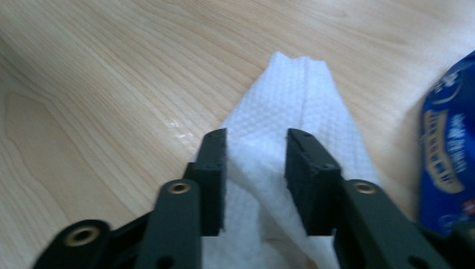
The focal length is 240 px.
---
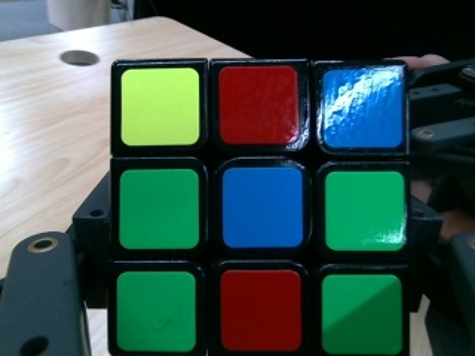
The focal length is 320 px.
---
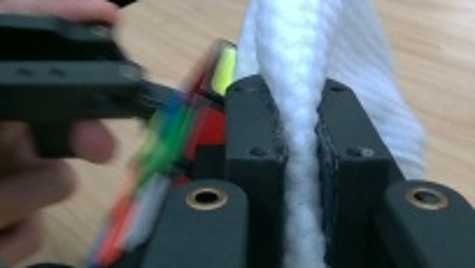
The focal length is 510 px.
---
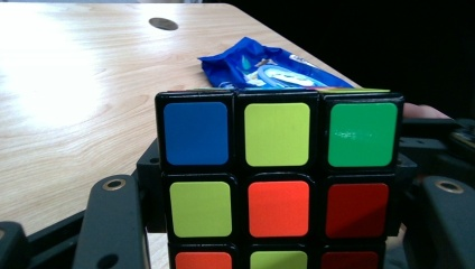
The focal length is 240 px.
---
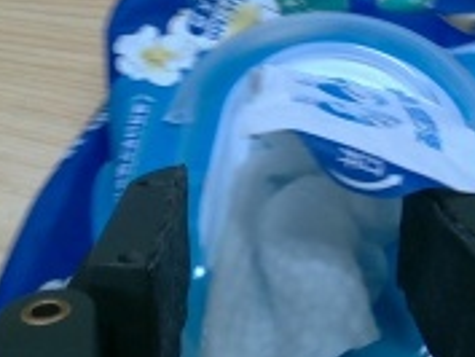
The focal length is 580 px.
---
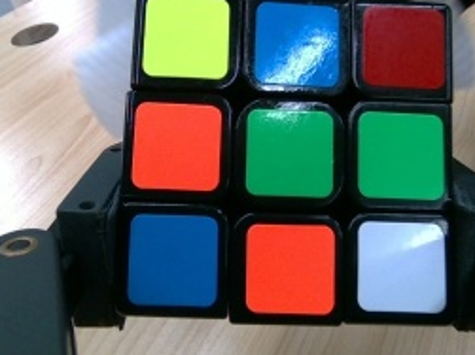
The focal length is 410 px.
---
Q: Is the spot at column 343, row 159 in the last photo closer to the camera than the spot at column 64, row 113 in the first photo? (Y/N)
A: Y.
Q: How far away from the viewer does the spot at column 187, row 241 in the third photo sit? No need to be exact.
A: ~62 millimeters.
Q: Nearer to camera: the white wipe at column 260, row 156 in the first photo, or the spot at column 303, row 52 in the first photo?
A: The white wipe at column 260, row 156 in the first photo.
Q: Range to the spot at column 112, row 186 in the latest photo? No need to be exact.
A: ~82 millimeters.
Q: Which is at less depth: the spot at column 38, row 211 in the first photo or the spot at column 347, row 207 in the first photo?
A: The spot at column 347, row 207 in the first photo.
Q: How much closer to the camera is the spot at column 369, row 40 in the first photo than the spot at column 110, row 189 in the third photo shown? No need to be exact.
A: 135 millimeters.
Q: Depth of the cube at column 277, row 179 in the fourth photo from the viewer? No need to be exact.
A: ~67 millimeters.
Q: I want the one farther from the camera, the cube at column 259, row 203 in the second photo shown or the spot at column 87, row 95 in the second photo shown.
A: The spot at column 87, row 95 in the second photo shown.
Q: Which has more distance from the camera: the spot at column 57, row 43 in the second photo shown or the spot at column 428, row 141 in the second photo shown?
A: The spot at column 57, row 43 in the second photo shown.
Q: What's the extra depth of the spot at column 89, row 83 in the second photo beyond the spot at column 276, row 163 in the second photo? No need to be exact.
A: ~298 millimeters.
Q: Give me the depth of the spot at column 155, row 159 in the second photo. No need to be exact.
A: ~67 millimeters.
